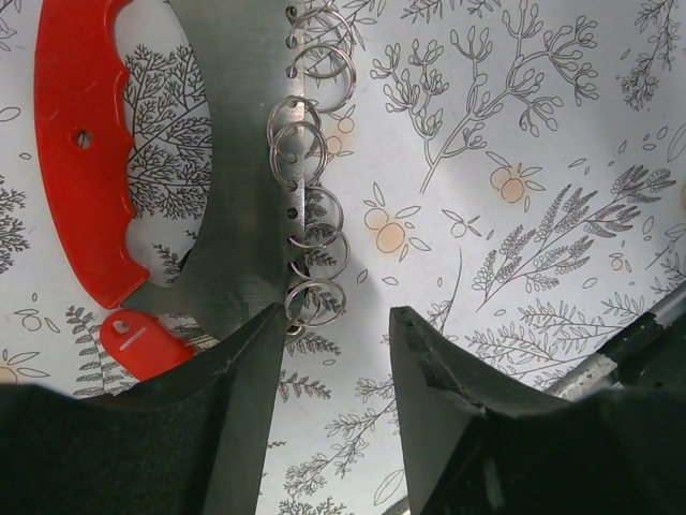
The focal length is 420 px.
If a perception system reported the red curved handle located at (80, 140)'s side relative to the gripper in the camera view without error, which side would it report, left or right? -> Left
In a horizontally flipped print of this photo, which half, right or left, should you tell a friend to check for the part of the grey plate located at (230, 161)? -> Right
